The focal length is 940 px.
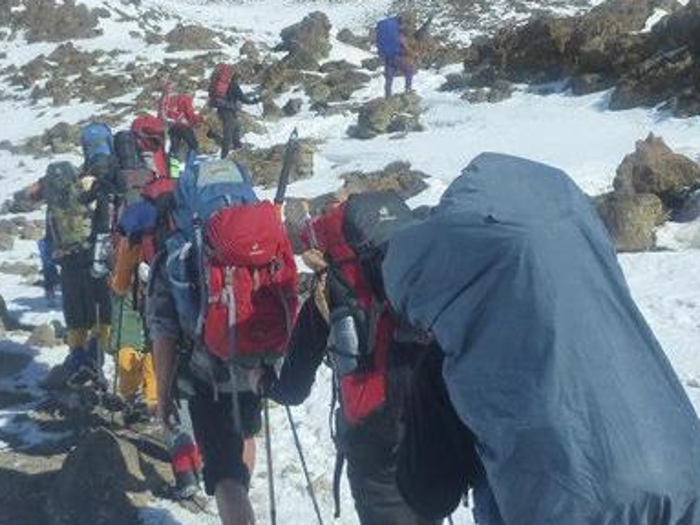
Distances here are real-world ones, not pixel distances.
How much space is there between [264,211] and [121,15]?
91.1ft

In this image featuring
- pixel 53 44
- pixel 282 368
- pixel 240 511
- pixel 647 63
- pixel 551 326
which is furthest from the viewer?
pixel 53 44

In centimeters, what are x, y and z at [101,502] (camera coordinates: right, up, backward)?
(-132, -126, -510)

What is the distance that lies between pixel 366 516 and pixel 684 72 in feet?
38.8

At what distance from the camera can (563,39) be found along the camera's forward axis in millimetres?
16430

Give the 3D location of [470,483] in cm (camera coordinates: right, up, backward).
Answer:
(31, -56, -245)

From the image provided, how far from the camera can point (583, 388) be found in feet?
6.58

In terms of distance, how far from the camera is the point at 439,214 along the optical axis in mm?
2139

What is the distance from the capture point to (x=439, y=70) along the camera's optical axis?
63.7 ft

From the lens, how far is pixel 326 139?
14.5 m

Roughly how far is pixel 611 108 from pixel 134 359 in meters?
9.87

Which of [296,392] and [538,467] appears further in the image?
[296,392]

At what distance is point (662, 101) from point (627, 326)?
12.2 m

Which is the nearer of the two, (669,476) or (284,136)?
(669,476)

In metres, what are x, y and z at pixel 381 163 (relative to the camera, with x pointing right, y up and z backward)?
(0.42, 1.33, -12.44)

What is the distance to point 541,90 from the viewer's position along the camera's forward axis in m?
15.8

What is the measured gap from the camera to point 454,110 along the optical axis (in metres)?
15.3

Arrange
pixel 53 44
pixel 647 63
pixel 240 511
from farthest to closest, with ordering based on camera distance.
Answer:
pixel 53 44 > pixel 647 63 > pixel 240 511

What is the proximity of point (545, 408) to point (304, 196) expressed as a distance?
380 inches

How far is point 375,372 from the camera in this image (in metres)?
3.10

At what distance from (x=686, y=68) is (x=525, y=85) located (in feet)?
11.3

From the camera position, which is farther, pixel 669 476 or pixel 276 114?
pixel 276 114

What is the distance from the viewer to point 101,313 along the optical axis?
7.05 m
